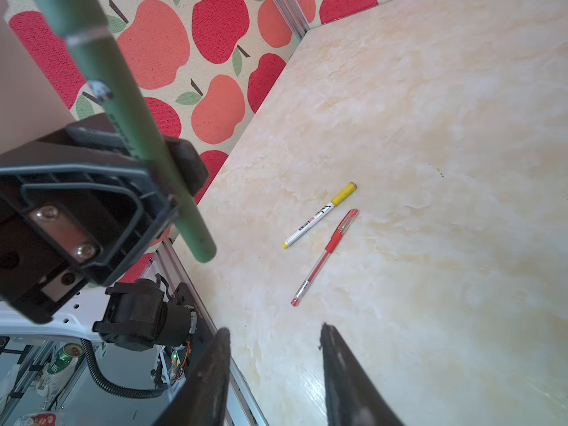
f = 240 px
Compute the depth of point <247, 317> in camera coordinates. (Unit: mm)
380 millimetres.

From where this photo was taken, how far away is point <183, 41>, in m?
0.562 metres.

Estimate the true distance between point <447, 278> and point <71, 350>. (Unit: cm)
91.5 centimetres.

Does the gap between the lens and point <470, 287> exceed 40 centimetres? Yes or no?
No.

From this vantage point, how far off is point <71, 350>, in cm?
65.9 centimetres.

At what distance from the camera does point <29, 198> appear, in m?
0.089 metres.

